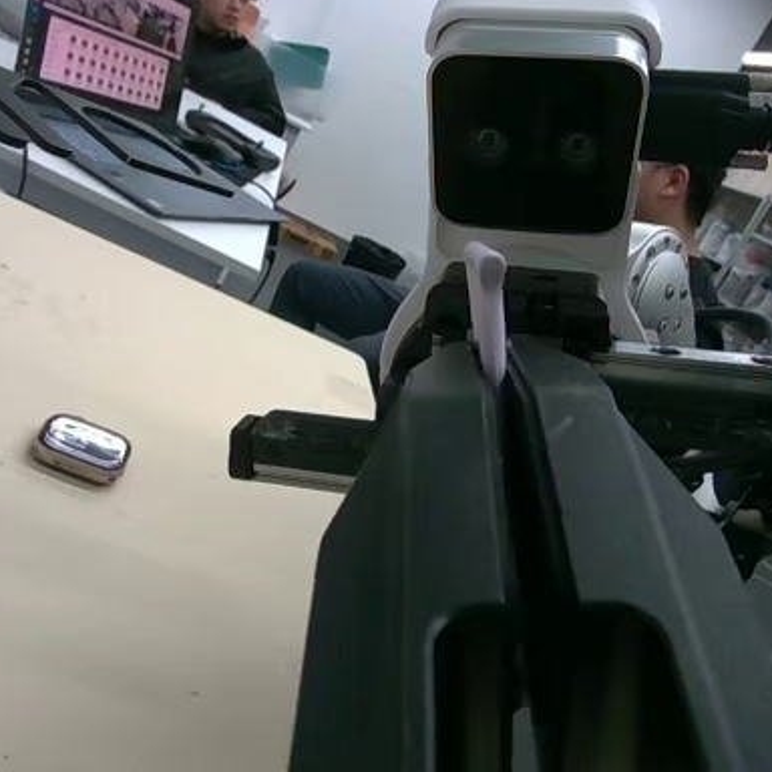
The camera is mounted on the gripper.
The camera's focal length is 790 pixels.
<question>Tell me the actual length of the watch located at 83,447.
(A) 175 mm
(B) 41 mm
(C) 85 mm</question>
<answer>B</answer>
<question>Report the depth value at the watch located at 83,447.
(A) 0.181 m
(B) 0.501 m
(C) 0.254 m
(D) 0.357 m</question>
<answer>D</answer>
